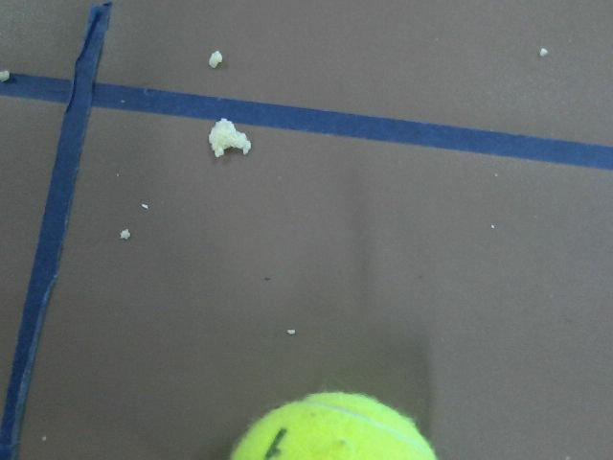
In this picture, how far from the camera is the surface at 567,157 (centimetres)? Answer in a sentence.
Relative to the camera, the surface at 567,157 sits at a depth of 18.0 centimetres.
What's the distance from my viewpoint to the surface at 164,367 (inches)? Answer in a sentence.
Along the camera's viewing axis, the surface at 164,367 is 6.6 inches out.
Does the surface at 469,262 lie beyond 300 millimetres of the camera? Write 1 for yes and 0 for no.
0
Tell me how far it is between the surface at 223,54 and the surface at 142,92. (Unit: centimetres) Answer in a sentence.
distance from the surface at 223,54 to the surface at 142,92 is roughly 3.7 centimetres
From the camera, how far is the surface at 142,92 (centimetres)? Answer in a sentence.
The surface at 142,92 has a depth from the camera of 18.0 centimetres.
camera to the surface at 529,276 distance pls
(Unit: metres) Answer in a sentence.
The depth of the surface at 529,276 is 0.174 metres.
